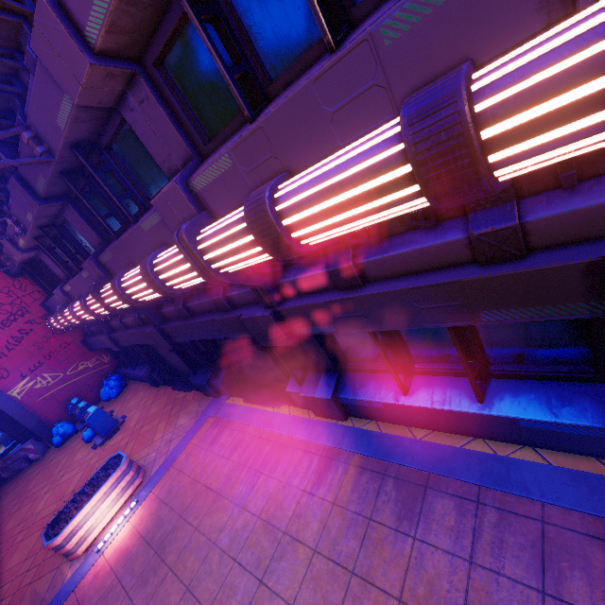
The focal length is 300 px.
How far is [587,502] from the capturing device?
11.7 feet

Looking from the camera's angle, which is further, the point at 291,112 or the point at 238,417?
the point at 238,417

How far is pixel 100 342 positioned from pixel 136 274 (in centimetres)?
1011

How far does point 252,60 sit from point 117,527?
391 inches

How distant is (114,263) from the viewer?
7352 mm

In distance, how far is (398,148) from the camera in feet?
7.20

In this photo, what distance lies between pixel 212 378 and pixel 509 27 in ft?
31.9

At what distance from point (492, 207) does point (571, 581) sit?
3974mm

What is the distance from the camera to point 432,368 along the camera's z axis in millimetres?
5141

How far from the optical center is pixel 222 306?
649 centimetres

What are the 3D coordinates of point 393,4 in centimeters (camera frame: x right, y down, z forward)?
(65, -211, 214)

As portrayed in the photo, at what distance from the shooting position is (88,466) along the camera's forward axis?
35.2 feet

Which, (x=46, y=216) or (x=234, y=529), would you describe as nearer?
(x=234, y=529)

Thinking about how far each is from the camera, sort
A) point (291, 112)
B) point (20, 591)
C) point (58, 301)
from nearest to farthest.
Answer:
point (291, 112), point (20, 591), point (58, 301)

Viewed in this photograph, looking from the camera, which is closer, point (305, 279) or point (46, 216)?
point (305, 279)

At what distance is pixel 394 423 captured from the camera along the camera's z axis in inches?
224

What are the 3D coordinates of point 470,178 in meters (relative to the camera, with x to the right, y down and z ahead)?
(1.13, -0.84, 2.03)

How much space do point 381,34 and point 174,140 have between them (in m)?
3.35

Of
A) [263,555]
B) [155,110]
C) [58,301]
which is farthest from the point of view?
[58,301]

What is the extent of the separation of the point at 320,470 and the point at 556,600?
348 cm

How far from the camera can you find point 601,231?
2.60m

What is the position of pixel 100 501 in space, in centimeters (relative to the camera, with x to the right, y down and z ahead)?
(-506, 499, 759)

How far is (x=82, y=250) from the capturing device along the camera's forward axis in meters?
9.47
